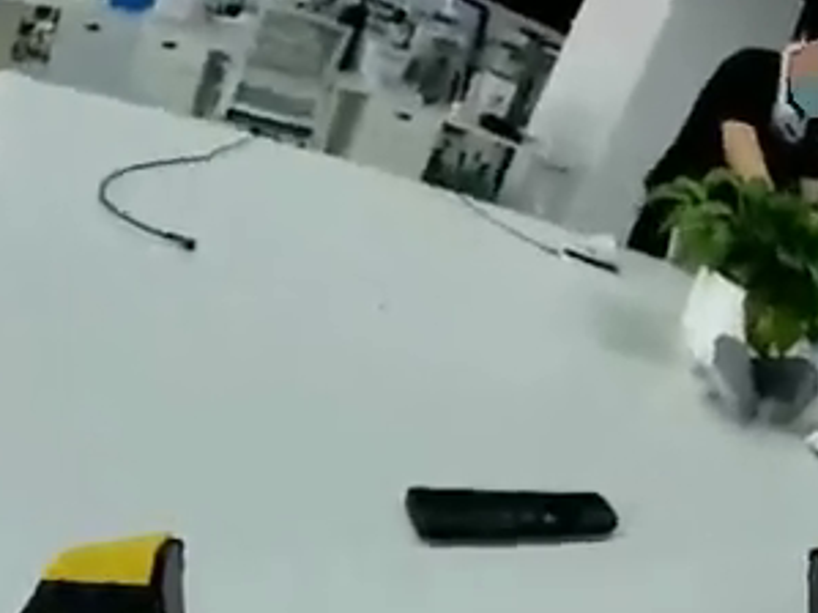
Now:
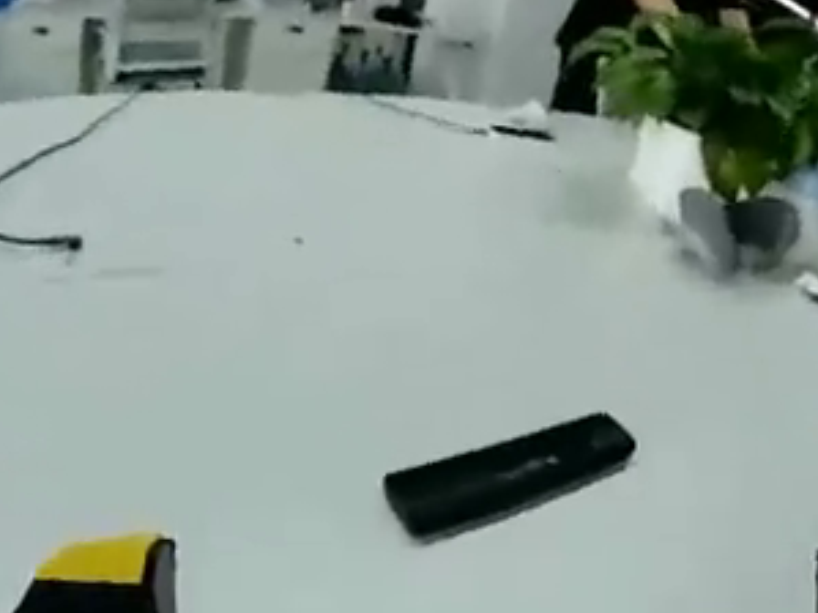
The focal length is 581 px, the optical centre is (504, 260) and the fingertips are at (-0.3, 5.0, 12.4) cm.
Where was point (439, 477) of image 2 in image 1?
[454, 501]
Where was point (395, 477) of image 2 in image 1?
[417, 491]
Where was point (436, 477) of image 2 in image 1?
[452, 500]
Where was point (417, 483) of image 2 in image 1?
[435, 500]
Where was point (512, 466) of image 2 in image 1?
[516, 511]
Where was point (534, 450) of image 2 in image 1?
[536, 505]
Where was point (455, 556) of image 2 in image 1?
[458, 575]
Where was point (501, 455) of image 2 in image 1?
[508, 500]
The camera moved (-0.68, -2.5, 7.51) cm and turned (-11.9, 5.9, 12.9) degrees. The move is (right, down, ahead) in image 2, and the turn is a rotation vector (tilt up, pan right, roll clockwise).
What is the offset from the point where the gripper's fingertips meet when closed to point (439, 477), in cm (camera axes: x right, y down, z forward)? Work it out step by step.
In image 1: (454, 501)
Lens distortion: too large to triangulate
Estimated depth ≈ 27.4 cm
Right of the camera ≈ -3.2 cm
Down from the camera ≈ 10.8 cm
From the fingertips = (right, down, depth) - fingertips = (-3.2, 10.8, 27.4) - (-0.3, 5.0, 12.4) = (-2.9, 5.8, 15.0) cm
Between the fingers? no
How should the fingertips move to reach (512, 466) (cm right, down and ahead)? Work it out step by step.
In image 1: (516, 511)
Lens distortion: too large to triangulate
Estimated depth ≈ 29.2 cm
Right of the camera ≈ 0.5 cm
Down from the camera ≈ 10.9 cm
From the fingertips = (right, down, depth) - fingertips = (0.5, 10.9, 29.2) - (-0.3, 5.0, 12.4) = (0.8, 5.9, 16.8) cm
Between the fingers? no
